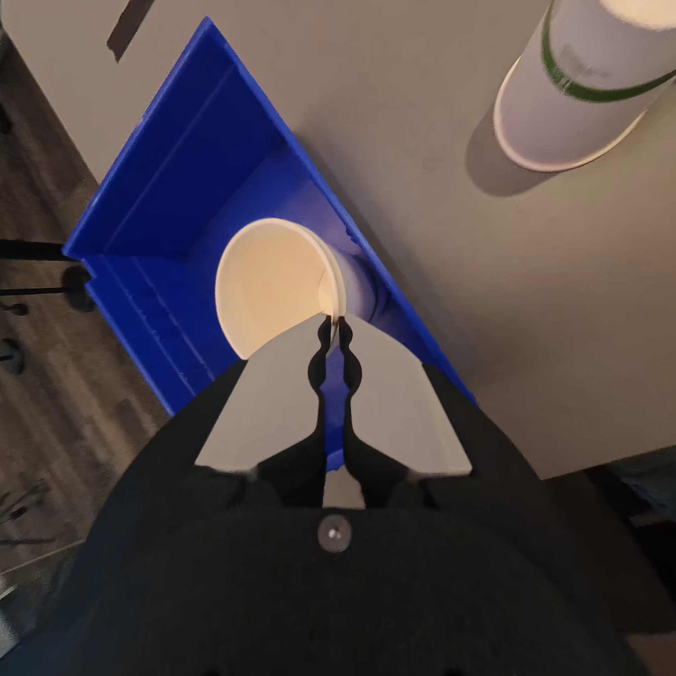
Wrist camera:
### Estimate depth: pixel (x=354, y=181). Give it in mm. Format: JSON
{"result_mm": 252}

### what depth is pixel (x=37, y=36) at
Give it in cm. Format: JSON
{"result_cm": 33.1}

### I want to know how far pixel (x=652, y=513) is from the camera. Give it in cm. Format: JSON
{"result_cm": 49.0}

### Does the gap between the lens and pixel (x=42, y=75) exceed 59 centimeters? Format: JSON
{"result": false}

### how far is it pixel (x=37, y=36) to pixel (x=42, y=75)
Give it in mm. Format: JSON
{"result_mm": 38}

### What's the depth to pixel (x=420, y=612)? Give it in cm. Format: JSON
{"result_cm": 4.1}

